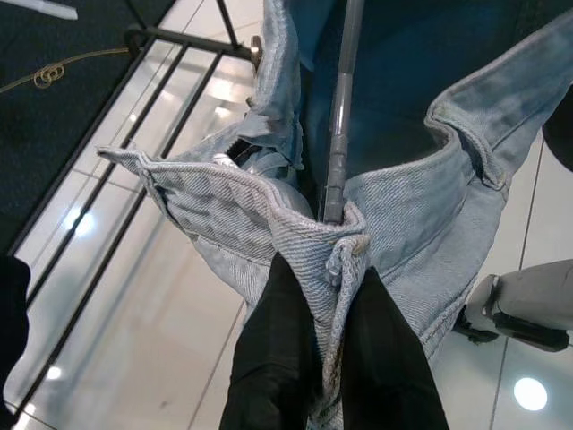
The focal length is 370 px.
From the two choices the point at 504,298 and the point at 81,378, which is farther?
the point at 81,378

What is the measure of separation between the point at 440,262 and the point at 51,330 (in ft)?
3.113

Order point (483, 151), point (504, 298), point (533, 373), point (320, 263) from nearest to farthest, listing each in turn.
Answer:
point (320, 263) < point (483, 151) < point (504, 298) < point (533, 373)

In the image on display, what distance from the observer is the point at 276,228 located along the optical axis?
7.8cm

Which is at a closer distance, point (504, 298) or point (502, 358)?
point (504, 298)

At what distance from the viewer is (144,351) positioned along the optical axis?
77.4 centimetres

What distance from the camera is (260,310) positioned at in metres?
0.068

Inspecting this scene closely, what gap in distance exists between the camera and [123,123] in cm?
100.8

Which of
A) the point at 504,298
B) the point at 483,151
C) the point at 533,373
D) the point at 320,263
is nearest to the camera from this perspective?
the point at 320,263

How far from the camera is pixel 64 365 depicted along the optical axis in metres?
0.789

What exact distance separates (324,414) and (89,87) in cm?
122.1

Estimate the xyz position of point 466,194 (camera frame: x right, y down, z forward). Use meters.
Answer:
(0.078, -0.008, 0.158)

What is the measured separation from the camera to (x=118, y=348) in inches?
30.89

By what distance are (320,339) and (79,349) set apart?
913 millimetres

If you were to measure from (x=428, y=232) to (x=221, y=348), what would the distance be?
71.4 centimetres

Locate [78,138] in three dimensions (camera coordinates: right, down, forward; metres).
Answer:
(-0.585, -0.206, 0.999)

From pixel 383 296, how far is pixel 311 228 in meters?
0.019

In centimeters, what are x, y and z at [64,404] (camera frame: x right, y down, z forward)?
(-47.0, 40.2, 75.4)

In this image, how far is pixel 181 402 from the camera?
0.726m

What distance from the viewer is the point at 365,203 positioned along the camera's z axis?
0.325ft

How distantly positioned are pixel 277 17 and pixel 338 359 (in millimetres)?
106

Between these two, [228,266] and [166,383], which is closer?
[228,266]

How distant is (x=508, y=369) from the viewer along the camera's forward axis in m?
0.716
